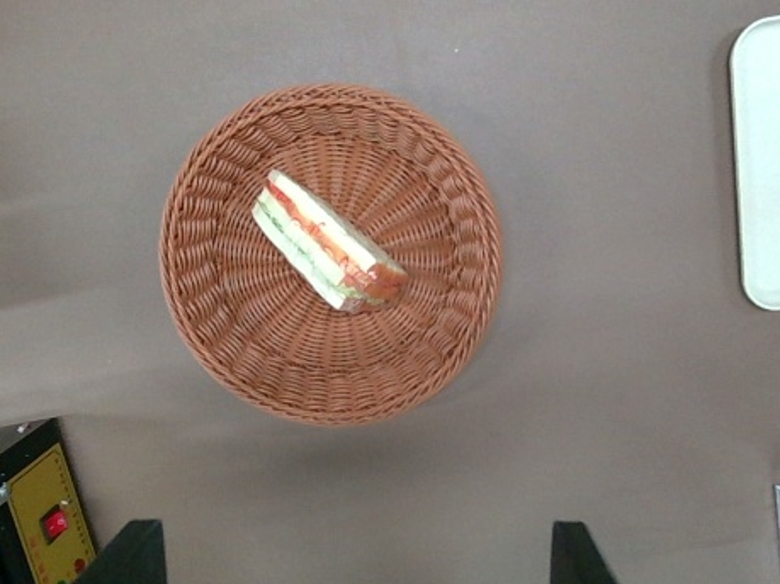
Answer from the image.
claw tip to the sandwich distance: 37.2 cm
